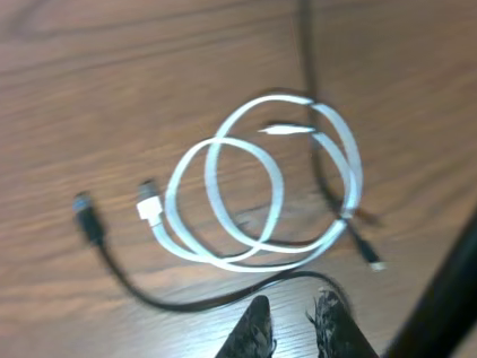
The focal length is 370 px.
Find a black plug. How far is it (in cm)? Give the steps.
Location: (87, 218)
Edge pixels: (77, 196), (99, 244)
Apparent size = sqrt((99 - 77)**2 + (244 - 196)**2) = 53 px
Actual size ~ 4.4 cm
Distance = focal length * actual size / apparent size = 370 * 4.4 / 53 = 30.7 cm
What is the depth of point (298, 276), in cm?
30.1
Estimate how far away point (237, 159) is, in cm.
30.0
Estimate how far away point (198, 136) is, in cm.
30.1
